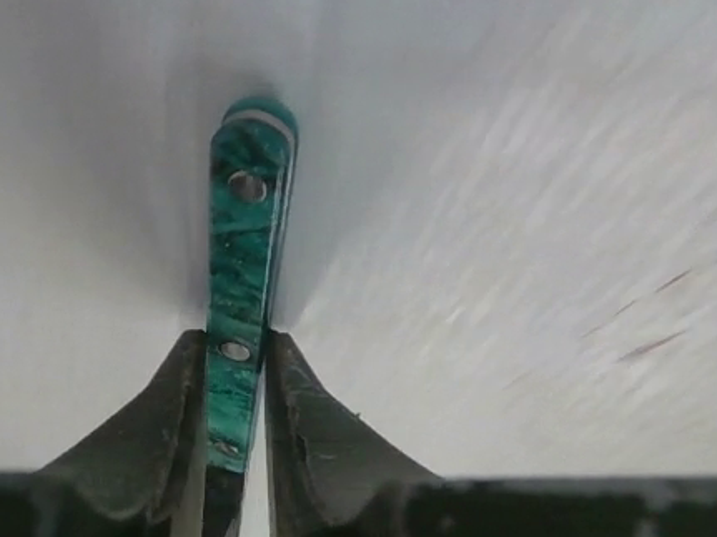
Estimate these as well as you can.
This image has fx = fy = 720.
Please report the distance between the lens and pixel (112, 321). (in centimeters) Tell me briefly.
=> Pixel (112, 321) has a depth from the camera of 15.4 cm.
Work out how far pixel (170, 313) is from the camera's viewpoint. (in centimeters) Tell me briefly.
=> In this image, the depth of pixel (170, 313) is roughly 15.1 cm.
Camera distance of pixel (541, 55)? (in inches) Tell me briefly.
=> The distance from the camera to pixel (541, 55) is 4.0 in.
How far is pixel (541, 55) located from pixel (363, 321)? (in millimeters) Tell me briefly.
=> Pixel (541, 55) and pixel (363, 321) sit about 67 mm from each other.
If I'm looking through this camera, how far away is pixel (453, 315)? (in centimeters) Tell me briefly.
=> In this image, the depth of pixel (453, 315) is roughly 14.7 cm.
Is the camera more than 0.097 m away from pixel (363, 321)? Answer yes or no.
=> yes
